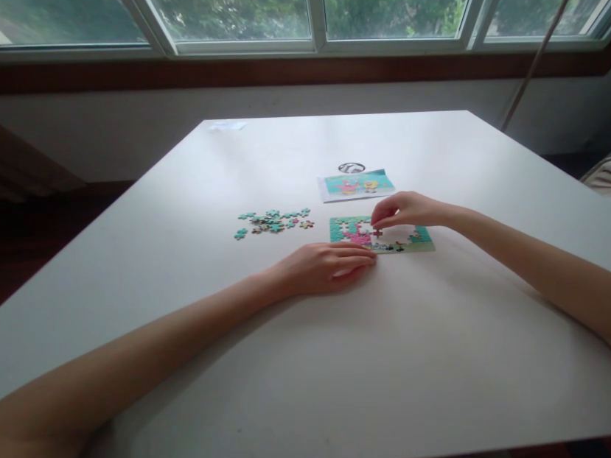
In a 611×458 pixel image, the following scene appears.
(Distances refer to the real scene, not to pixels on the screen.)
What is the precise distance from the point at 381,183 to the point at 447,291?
302 mm

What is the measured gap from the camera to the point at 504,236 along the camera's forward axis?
20.8 cm

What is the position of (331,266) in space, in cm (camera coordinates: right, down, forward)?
(3.0, 5.6, 24.8)

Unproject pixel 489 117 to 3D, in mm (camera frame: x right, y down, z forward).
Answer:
(1118, -921, 1228)

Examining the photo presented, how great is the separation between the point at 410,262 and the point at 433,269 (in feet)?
0.10

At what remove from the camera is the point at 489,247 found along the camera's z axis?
0.736ft

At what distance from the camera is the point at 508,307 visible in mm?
212

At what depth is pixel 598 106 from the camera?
125.5 centimetres

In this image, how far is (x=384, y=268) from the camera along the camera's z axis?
0.28 m

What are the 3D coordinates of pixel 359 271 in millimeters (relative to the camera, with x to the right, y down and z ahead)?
(68, 71, 275)

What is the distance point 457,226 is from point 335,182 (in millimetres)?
284

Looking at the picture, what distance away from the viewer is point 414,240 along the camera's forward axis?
315 millimetres

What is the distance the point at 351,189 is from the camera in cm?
44.0

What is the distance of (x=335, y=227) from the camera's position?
36.8 cm

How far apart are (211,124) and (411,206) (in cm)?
82.7

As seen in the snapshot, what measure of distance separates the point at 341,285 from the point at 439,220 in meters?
0.16

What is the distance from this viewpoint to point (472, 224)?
226 mm
